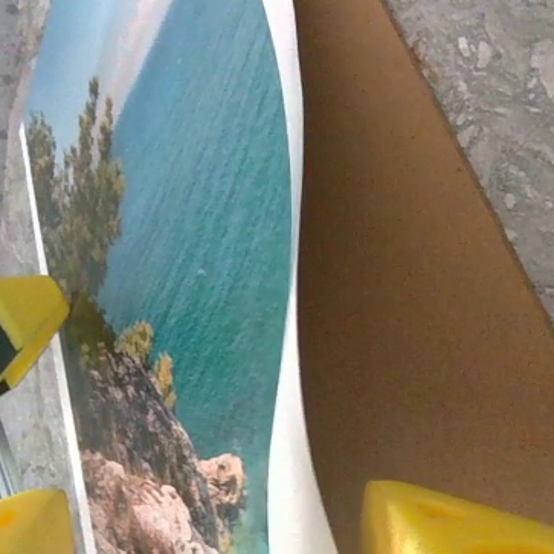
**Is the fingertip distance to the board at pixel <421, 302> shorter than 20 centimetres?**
yes

